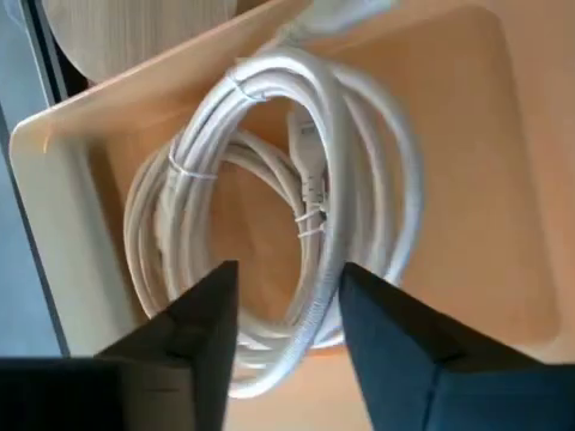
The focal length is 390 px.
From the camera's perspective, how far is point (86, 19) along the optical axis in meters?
0.217

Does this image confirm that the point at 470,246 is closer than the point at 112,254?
Yes

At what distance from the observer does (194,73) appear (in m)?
0.190

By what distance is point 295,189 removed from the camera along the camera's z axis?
20.6 cm

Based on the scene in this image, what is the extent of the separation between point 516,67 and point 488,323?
0.404 feet

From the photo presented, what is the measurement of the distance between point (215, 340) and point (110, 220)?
0.218 m

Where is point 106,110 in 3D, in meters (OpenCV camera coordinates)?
(-0.101, -0.058, 0.208)

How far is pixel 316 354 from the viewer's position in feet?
0.757

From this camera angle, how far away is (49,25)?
0.240 metres

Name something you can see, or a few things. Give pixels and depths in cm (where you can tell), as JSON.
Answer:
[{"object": "orange tray", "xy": [70, 259], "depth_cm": 23.4}, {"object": "white coiled cable", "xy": [274, 205]}]

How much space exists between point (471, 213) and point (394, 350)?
14.2cm

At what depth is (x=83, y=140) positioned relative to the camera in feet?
0.758

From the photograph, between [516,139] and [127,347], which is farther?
[516,139]

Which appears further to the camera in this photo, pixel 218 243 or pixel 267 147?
pixel 218 243

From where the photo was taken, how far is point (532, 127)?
0.601 feet

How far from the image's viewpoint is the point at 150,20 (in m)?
0.203

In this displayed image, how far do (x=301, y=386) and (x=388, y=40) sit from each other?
20.0 centimetres

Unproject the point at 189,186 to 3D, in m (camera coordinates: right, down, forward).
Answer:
(-0.051, -0.015, 0.197)
